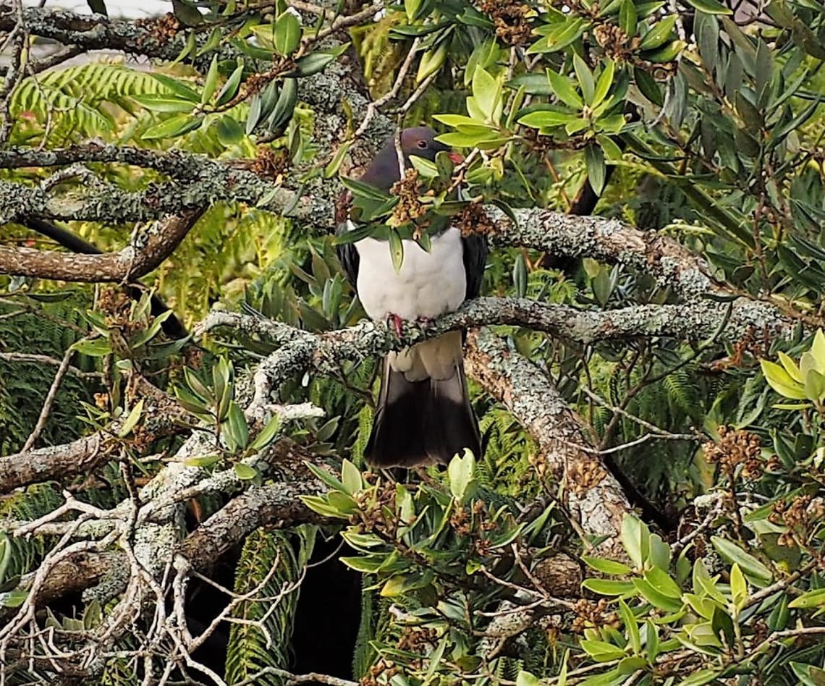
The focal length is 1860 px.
From the look of it, the wood pigeon located at [412, 295] is 2.54 meters from the camera.
Measured from the camera, the spot at pixel [182, 270] sits behind the lichen-covered branch located at [553, 438] by 0.88 meters.
Looking through the camera, the thin twig located at [48, 401] is about 2.15 meters away.
Between the spot at pixel [795, 224] and the spot at pixel [497, 372], the greater distance from the camera belongs to the spot at pixel [497, 372].
